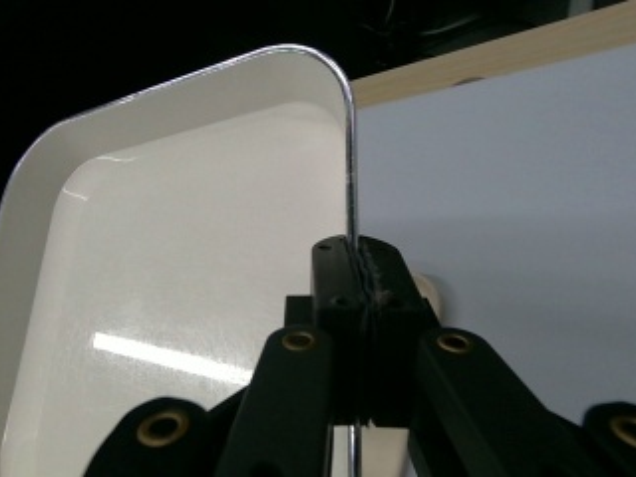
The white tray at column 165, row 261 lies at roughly 0.198 meters from the camera.
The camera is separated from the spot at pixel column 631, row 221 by 0.283 meters.
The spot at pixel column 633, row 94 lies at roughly 0.330 meters from the camera.
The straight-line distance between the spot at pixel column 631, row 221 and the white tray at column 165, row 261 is 0.287 meters.
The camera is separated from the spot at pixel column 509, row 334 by 0.286 meters.
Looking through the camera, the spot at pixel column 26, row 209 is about 0.232 meters away.
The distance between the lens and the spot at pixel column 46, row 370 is 0.212 meters.
